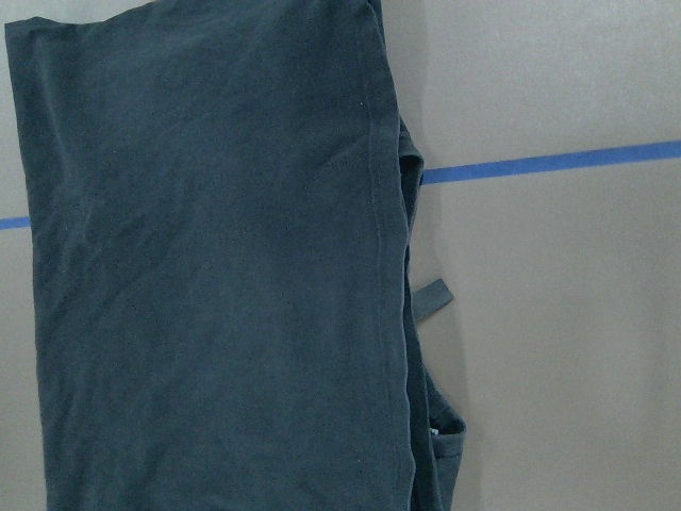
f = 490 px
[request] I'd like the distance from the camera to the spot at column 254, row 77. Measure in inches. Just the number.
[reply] 14.8
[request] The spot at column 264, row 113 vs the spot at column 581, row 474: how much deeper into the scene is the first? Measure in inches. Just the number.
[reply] 3.2
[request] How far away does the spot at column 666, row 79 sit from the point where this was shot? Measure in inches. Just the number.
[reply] 11.2
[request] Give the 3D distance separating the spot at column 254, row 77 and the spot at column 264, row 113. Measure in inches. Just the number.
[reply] 1.2
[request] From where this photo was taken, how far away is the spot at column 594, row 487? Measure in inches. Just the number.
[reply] 11.3
